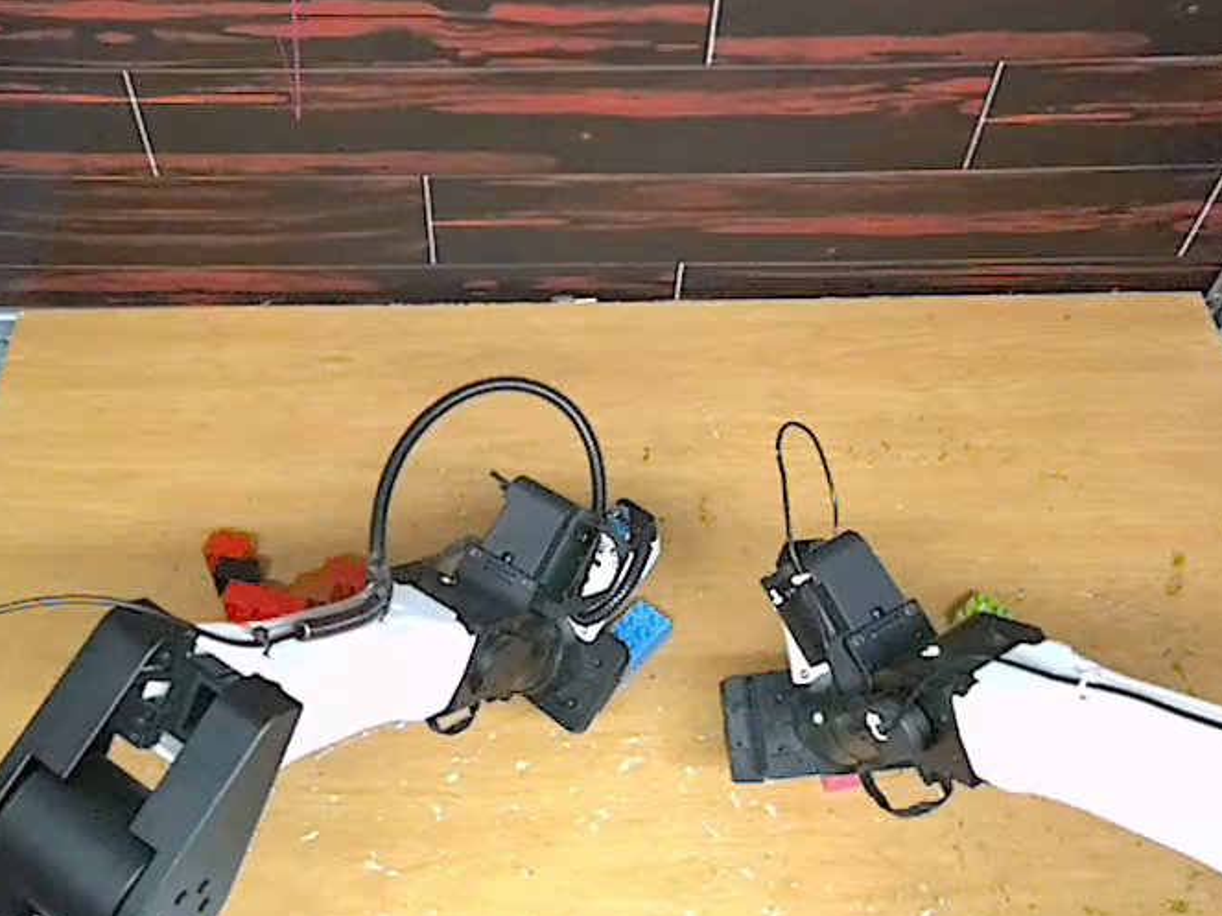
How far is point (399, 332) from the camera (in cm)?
122.9
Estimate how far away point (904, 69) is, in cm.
104.1
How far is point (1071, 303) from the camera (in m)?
1.25
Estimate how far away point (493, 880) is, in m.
0.91
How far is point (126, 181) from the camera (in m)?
1.13
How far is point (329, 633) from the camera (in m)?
0.63
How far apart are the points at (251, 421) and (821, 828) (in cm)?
57.5
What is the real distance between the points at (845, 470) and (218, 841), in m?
0.72
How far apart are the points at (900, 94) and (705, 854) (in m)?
0.60
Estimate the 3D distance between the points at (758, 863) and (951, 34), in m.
0.62
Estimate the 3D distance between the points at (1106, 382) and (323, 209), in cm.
70.9
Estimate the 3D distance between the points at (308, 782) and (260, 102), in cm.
52.3
